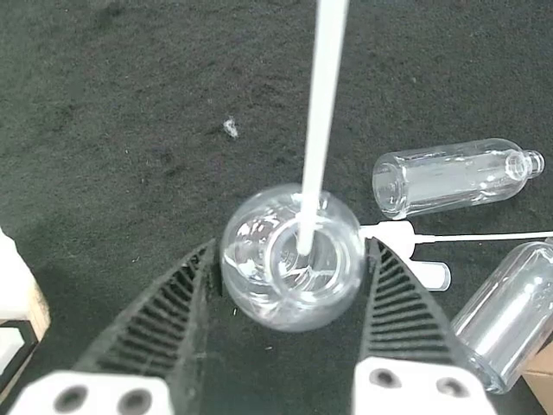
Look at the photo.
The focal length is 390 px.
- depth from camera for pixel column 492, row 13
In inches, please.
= 12.8
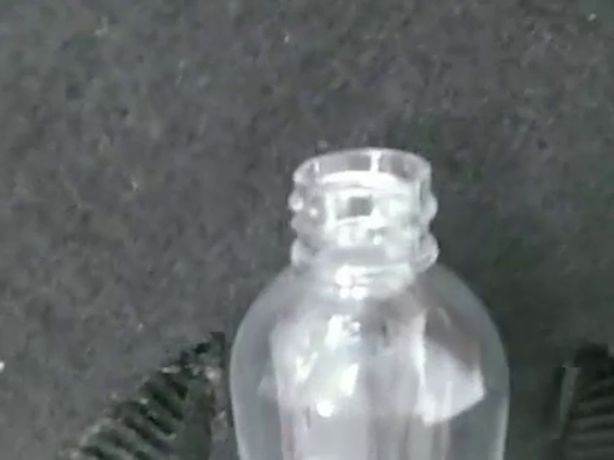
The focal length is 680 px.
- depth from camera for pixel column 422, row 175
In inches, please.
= 4.5
